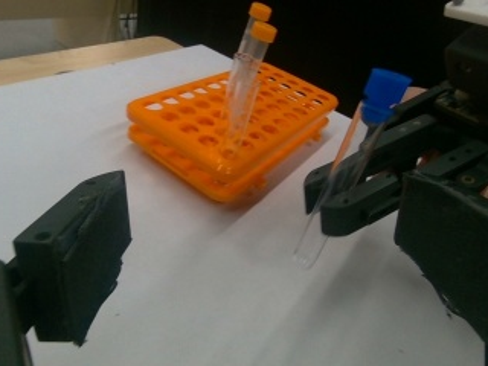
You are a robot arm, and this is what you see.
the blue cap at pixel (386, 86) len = 1 inch
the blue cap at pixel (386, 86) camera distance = 5 inches
